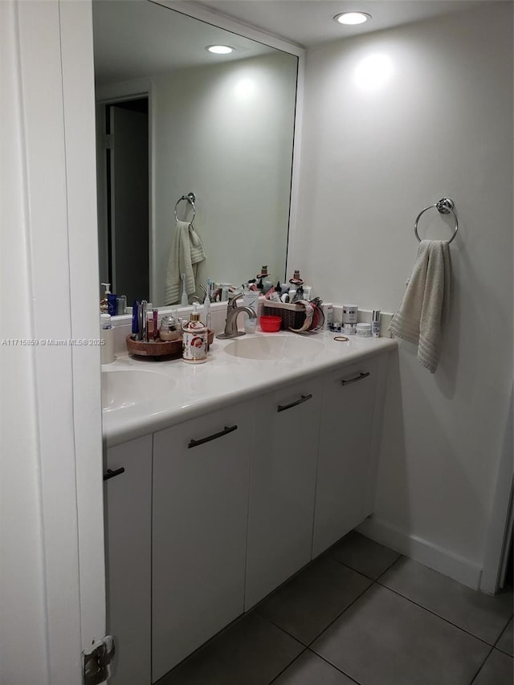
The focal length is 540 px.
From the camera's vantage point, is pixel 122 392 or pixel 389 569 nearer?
pixel 122 392

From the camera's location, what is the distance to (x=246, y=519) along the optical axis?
1682 millimetres

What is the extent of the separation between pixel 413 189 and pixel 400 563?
1510 millimetres

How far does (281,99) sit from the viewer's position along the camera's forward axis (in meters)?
2.34

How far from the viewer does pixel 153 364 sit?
69.2 inches

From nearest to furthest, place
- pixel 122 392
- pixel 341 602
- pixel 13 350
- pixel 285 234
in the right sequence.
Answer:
1. pixel 13 350
2. pixel 122 392
3. pixel 341 602
4. pixel 285 234

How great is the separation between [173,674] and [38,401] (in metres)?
1.43

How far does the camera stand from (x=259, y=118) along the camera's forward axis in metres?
2.30

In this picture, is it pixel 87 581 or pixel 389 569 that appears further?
pixel 389 569

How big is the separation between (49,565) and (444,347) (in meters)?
1.75

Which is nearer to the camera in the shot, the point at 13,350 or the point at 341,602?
the point at 13,350

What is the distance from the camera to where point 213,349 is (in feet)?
6.55

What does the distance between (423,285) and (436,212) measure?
277 millimetres

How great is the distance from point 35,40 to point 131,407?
952mm

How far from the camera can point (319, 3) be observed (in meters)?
1.85

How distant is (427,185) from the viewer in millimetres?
2047

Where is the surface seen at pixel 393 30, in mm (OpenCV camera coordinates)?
(513, -1171, 2037)

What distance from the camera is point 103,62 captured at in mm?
1746

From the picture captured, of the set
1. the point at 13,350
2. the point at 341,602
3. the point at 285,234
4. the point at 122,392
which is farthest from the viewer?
the point at 285,234

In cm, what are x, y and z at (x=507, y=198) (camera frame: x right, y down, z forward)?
(86, -49, 187)

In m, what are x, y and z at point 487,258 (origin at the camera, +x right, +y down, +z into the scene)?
(0.82, -0.30, 1.94)

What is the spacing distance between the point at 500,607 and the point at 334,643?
2.23 ft

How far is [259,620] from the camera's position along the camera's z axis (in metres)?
1.89
